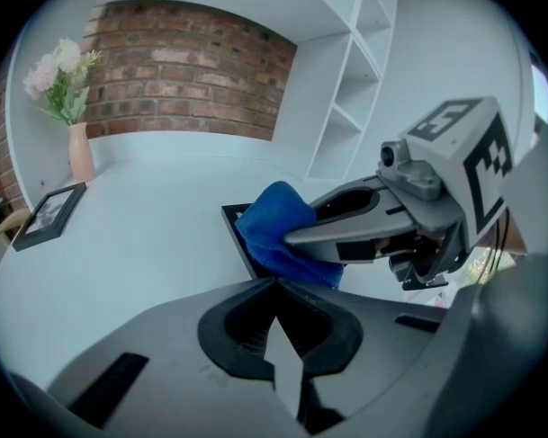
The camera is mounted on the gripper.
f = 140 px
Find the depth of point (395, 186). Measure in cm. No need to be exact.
Approximately 8 centimeters.
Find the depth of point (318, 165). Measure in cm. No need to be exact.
Approximately 63 centimeters.
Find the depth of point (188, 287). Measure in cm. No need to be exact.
Approximately 10 centimeters.
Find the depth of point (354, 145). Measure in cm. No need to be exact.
Approximately 48 centimeters.
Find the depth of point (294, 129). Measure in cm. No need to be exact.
Approximately 40 centimeters.
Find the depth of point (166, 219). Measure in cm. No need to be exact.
Approximately 16 centimeters.
